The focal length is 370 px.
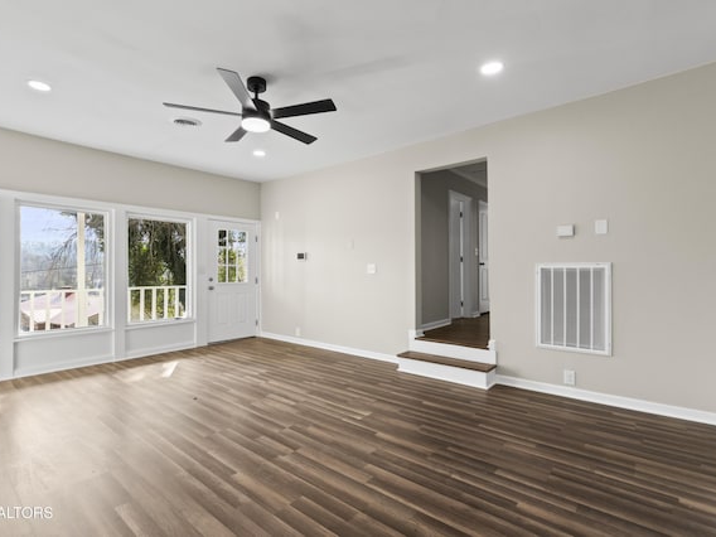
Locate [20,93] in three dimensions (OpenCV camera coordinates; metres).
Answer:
(-3.12, -1.61, 3.30)

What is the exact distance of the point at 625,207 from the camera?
3.44m

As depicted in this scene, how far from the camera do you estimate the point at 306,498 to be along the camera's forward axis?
2039 millimetres

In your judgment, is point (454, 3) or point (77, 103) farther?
point (77, 103)

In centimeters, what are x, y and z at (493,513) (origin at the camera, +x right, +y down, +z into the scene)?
(70, 127, 194)

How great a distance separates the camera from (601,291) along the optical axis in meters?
3.56

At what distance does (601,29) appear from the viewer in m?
2.60

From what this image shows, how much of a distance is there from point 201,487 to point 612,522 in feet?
7.18

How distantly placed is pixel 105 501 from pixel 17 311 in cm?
356

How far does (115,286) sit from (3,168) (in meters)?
1.83

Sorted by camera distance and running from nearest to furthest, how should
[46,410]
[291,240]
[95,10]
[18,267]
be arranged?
[95,10]
[46,410]
[18,267]
[291,240]

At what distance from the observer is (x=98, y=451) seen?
8.19 ft

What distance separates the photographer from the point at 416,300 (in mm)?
4822

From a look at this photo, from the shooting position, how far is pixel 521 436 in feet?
9.26

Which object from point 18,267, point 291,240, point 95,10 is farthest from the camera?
point 291,240

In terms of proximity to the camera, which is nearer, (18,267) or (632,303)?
(632,303)

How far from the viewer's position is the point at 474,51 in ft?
9.21

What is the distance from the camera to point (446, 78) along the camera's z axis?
321 centimetres

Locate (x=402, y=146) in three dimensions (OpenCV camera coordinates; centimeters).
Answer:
(58, -161, 491)

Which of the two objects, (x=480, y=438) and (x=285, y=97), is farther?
(x=285, y=97)

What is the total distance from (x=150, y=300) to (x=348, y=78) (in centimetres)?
457

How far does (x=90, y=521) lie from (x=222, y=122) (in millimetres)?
3657

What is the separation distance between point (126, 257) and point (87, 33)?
3.39 metres
